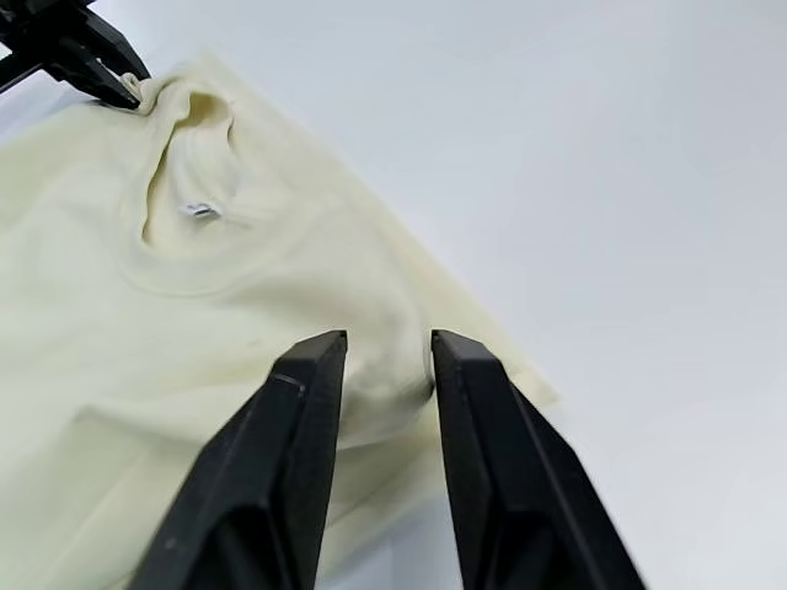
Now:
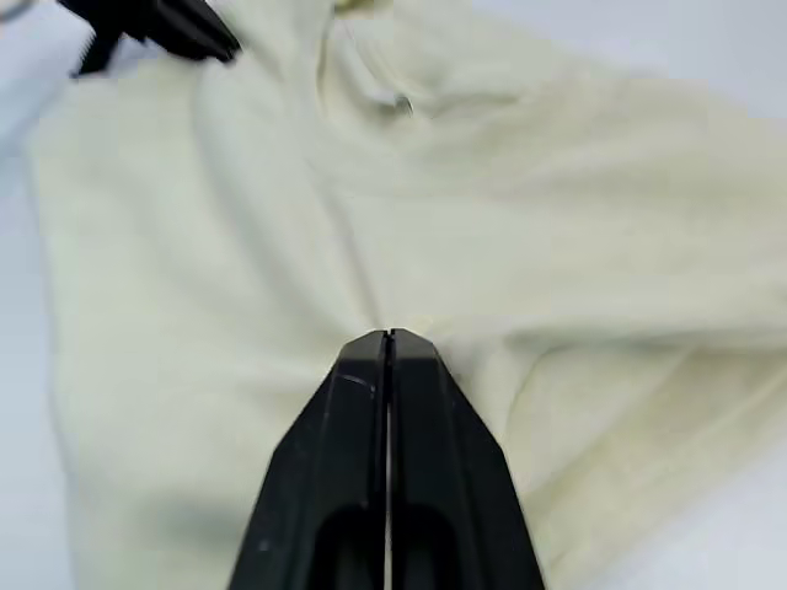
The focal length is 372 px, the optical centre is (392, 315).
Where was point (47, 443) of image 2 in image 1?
out of view
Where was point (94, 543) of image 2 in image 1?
out of view
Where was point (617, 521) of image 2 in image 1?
out of view
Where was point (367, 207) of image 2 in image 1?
[203, 321]
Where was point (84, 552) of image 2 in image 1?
out of view
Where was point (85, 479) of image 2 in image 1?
out of view
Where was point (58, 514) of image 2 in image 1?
out of view
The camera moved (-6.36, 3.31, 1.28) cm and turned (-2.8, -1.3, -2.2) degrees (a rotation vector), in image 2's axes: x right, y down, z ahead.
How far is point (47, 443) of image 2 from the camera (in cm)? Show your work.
In image 1: out of view, so can't triangulate
Depth by eye: about 13.1 cm
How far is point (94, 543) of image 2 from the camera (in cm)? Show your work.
In image 1: out of view, so can't triangulate
Depth by eye: about 10.6 cm
